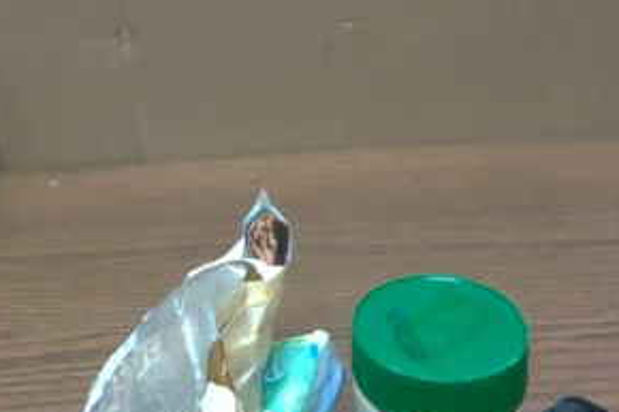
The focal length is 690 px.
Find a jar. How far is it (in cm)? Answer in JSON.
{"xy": [440, 329], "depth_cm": 26.2}
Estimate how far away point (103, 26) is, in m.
0.62
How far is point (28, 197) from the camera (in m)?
0.62
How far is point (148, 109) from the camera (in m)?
0.64
